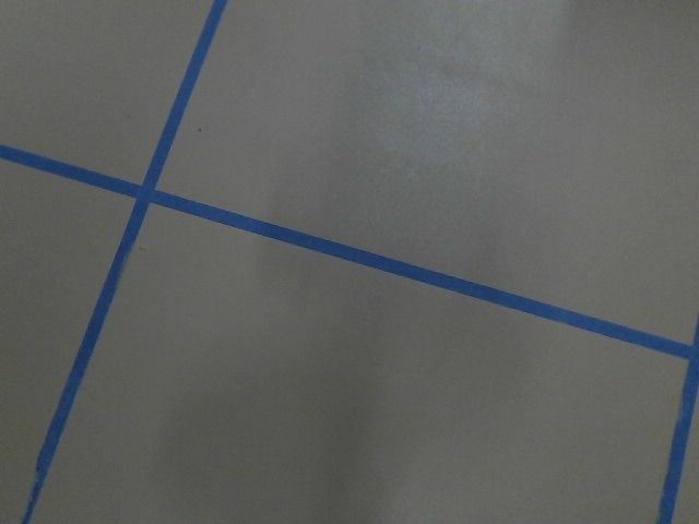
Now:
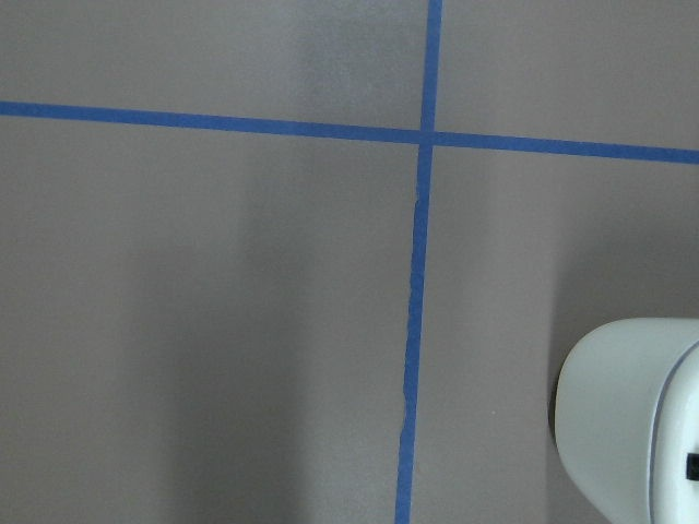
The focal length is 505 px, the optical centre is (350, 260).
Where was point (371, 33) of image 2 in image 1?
[656, 235]
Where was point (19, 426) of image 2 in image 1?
out of view
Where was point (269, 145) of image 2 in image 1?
[535, 328]
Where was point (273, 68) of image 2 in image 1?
[551, 249]
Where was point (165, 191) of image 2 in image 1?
[422, 352]
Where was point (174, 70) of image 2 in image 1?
[452, 231]
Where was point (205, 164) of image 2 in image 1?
[467, 333]
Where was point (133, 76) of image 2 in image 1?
[411, 229]
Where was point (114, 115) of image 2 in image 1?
[385, 263]
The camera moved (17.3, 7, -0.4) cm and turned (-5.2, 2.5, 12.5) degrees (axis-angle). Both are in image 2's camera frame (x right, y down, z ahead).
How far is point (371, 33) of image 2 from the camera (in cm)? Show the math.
In image 1: (656, 235)
Lens distortion: small
With the camera's turn undone = (656, 235) rotated by (5.2, -2.5, -12.5) degrees = (614, 127)
Disparity in x = 614 - 371 = 243 px
Pixels from centre = 614 - 350 = 264 px
Depth = (focal length * move right - pixels from centre * move ahead) / disparity = (505 * 17.3 - 264 * (-0.4)) / 243 = (8736.5 - (-105.6)) / 243 = 8842.1 / 243 = 36.4 cm
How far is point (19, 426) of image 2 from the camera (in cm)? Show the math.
In image 1: out of view, so can't triangulate
Depth by eye ~ 34.4 cm
